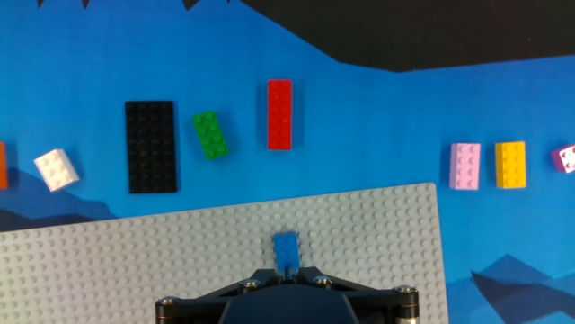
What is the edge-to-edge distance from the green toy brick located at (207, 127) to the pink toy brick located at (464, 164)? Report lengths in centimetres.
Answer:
15.8 cm.
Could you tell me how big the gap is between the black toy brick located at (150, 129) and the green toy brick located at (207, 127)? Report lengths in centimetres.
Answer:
1.5 cm.
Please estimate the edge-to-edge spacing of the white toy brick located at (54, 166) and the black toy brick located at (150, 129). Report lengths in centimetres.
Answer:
3.3 cm.
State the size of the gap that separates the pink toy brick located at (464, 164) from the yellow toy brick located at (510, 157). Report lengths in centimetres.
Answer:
1.4 cm.
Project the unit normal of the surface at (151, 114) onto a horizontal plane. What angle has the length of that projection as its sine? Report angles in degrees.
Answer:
1°.
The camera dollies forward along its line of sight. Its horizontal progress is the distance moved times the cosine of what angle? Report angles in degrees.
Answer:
87°.
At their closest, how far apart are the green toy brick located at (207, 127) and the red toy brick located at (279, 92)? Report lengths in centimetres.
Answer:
2.8 cm.
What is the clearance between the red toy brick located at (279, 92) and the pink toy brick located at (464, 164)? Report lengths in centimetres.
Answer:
11.4 cm.
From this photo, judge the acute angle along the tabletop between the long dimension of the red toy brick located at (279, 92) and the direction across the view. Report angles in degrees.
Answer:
90°.
